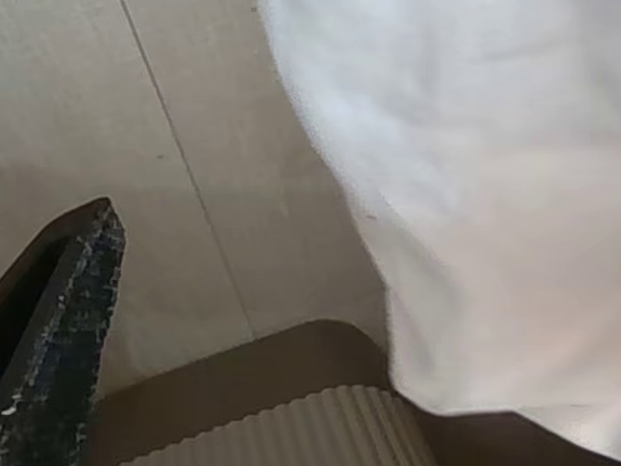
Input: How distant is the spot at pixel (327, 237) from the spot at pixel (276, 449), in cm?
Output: 17.3 cm
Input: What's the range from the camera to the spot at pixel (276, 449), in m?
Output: 0.506 m
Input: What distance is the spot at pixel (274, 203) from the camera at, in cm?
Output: 59.5 cm
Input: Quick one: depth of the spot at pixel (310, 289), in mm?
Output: 627 mm
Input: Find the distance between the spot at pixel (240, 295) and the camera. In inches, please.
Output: 24.3 in
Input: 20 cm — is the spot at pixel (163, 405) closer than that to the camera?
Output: no
